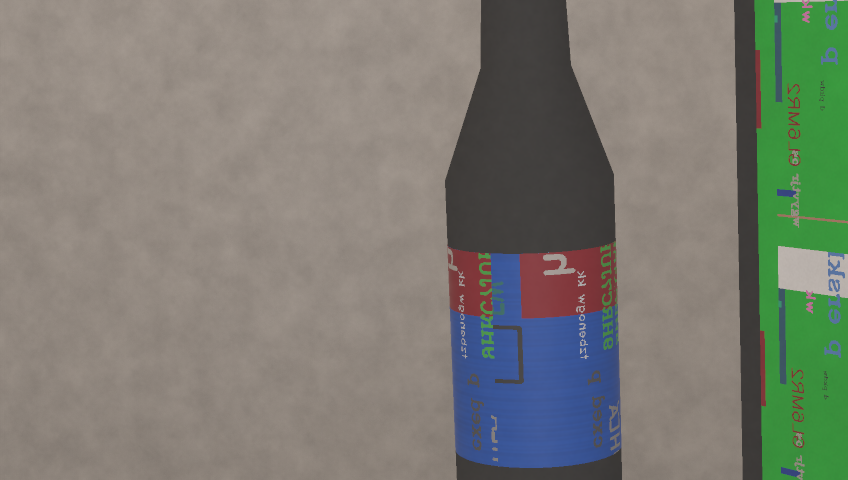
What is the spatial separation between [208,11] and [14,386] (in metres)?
0.728

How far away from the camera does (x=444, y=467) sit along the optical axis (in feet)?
9.831

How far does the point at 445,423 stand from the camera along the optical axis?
2986 millimetres

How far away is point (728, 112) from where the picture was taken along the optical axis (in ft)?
9.289

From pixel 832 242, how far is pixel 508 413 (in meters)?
0.149

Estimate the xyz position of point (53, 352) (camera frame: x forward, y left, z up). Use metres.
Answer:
(3.096, 0.627, -0.191)

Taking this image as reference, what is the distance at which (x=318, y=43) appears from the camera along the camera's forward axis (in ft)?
9.634

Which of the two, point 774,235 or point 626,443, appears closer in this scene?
point 774,235

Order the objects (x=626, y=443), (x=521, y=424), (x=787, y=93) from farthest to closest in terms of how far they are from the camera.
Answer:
(x=626, y=443) → (x=521, y=424) → (x=787, y=93)

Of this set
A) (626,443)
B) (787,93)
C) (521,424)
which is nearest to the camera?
(787,93)

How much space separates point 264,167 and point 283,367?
0.333 meters

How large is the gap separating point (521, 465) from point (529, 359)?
0.038 meters

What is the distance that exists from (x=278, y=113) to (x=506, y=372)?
2363 mm

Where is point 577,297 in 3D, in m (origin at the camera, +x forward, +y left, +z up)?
(0.628, -0.053, -0.020)

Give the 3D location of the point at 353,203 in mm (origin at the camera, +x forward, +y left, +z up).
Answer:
(2963, 114, 59)

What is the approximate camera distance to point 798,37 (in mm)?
531

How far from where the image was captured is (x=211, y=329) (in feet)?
9.967

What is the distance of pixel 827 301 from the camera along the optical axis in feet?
1.749

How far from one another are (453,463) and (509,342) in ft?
7.832

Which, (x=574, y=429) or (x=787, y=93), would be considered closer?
(x=787, y=93)

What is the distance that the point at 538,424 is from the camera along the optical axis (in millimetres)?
631

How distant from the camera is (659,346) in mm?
2903

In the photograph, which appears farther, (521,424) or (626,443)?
(626,443)
